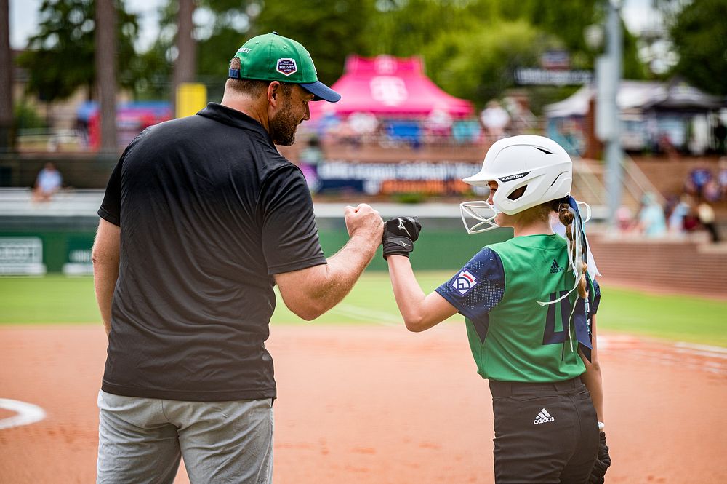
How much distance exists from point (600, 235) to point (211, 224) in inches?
814

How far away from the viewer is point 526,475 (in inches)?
102

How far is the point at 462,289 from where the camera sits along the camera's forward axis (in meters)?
2.65

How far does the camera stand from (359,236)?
2.78 metres

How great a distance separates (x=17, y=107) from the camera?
160 ft

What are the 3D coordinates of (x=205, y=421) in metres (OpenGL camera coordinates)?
(-0.47, -0.53, -2.48)

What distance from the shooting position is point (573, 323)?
9.04 feet

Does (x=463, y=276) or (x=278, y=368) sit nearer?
(x=463, y=276)

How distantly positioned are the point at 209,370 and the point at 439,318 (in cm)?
76

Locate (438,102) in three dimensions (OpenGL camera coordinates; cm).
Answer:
(236, 440, -2650)

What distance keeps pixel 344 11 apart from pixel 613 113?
100 feet

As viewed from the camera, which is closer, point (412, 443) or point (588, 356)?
point (588, 356)

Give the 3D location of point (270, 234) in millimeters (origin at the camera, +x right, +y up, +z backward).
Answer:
(-277, 22, -2477)

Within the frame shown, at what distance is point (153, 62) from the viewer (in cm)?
3750

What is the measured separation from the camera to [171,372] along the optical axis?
2447 millimetres

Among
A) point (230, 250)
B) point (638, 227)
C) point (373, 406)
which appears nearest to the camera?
point (230, 250)

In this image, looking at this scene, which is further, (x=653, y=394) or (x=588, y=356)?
(x=653, y=394)

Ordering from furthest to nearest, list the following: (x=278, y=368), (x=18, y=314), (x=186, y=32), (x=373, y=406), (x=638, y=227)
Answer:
(x=186, y=32), (x=638, y=227), (x=18, y=314), (x=278, y=368), (x=373, y=406)

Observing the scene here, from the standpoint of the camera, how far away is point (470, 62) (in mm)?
48375

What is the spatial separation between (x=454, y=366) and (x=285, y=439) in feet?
11.8

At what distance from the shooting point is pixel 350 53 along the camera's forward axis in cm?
4872

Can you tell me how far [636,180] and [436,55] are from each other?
29.7 m

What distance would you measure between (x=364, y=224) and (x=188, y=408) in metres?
0.83
